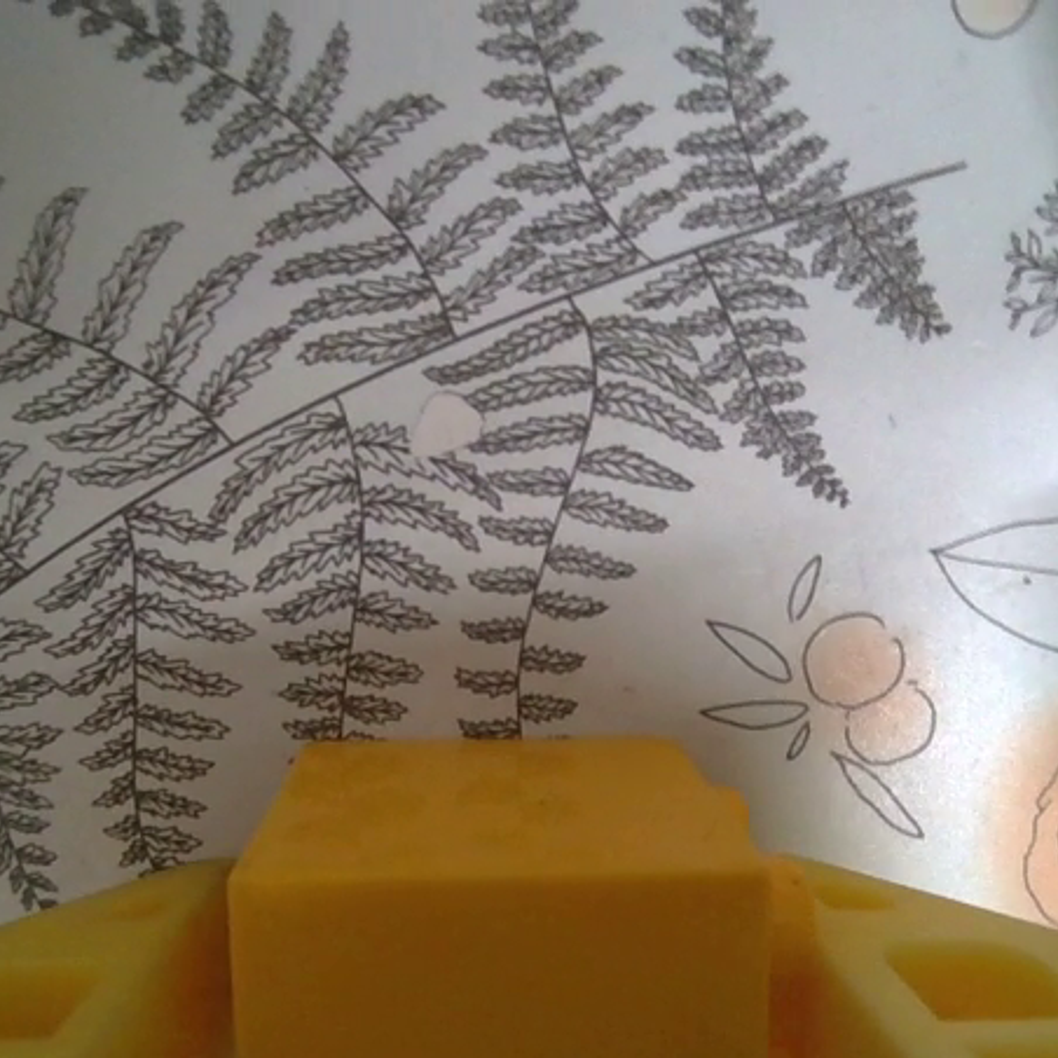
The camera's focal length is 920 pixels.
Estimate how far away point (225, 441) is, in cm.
9.1
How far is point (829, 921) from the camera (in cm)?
7.5
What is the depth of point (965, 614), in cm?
9.4
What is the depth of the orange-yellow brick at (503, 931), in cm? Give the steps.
Actual size ≈ 3.9 cm
Opposite edges: (232, 931), (766, 931)
Size in the image = 766 - 232 = 534 px
Depth = focal length * actual size / size in the image = 920 * 3.9 / 534 = 6.7 cm
